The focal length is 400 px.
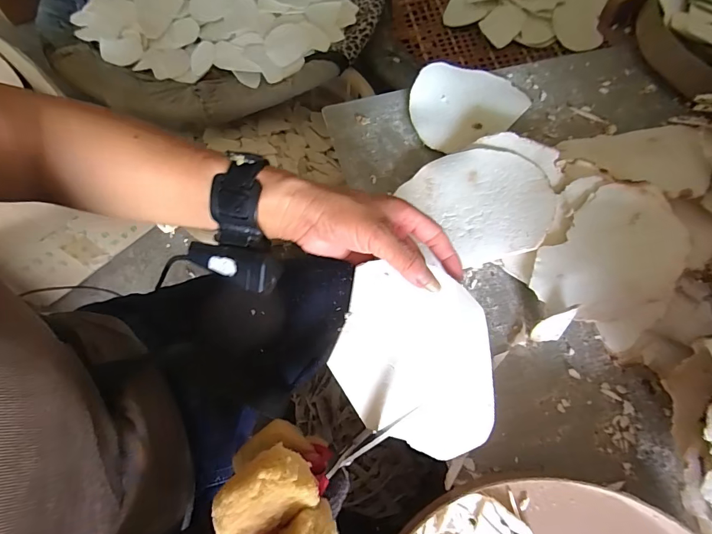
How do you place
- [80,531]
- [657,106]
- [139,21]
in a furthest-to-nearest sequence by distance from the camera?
[139,21], [657,106], [80,531]

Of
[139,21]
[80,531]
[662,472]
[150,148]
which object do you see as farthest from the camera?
[139,21]

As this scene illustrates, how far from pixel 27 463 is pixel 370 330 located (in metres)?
0.207

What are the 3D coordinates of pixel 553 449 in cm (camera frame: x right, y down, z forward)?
(17.6, 16.3, 35.3)

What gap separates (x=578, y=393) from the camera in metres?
0.370

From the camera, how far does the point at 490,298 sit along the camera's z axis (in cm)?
40.8

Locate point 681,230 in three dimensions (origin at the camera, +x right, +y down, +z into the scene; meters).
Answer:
(0.300, -0.034, 0.366)

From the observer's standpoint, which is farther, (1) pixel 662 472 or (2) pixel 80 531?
(1) pixel 662 472

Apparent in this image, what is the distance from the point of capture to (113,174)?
282 millimetres

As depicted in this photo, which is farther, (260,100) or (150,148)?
(260,100)

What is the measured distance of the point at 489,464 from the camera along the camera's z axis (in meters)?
0.349

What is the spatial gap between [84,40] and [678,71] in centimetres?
125.1

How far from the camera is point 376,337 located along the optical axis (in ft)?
1.003

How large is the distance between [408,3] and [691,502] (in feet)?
3.832

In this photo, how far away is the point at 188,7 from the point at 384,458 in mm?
1146

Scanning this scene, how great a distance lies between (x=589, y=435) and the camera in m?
0.356

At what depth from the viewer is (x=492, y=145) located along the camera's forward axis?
448mm

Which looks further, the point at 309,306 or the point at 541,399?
the point at 309,306

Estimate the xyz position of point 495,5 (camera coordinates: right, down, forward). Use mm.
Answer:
(335, -630, 955)

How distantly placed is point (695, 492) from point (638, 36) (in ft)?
1.888

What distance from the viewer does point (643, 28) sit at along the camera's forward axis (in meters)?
0.556

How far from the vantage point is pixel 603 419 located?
360 mm

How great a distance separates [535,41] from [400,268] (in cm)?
92.3
